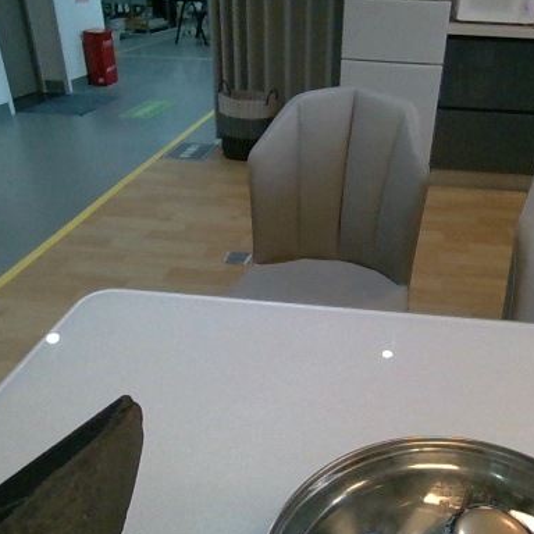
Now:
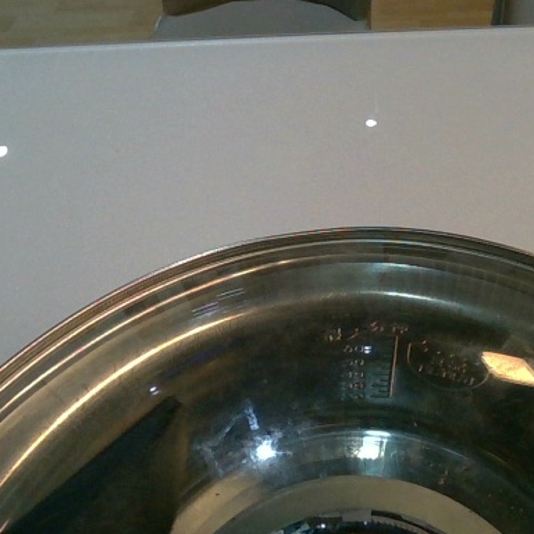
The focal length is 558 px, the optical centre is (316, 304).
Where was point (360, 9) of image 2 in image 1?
[403, 277]
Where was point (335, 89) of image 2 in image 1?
[406, 350]
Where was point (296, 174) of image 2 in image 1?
[383, 402]
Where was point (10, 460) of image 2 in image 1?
[317, 514]
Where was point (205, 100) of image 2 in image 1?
[320, 346]
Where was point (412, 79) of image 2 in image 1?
[456, 350]
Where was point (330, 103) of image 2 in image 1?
[403, 359]
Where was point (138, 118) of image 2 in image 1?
[277, 352]
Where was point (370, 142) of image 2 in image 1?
[430, 387]
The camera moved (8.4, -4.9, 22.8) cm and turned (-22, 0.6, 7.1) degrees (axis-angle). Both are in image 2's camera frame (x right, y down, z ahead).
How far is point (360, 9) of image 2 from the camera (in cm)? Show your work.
In image 1: (403, 277)
Lens distortion: small
Without the rotation = (403, 277) rotated by (22, -0.6, -7.1) degrees = (387, 35)
Parallax in x = 387 - 360 = 27 px
Pixels from centre = 387 - 316 = 71 px
Depth = (focal length * move right - pixels from centre * move ahead) / parallax = (558 * 8.4 - 71 * 22.8) / 27 = (4687.2 - 1618.8) / 27 = 3068.4 / 27 = 113.6 cm
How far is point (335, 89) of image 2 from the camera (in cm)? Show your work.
In image 1: (406, 350)
Lens distortion: small
Without the rotation = (406, 350) rotated by (22, -0.6, -7.1) degrees = (395, 119)
Parallax in x = 395 - 335 = 60 px
Pixels from centre = 395 - 316 = 79 px
Depth = (focal length * move right - pixels from centre * move ahead) / parallax = (558 * 8.4 - 79 * 22.8) / 60 = (4687.2 - 1801.2) / 60 = 2886 / 60 = 48.1 cm
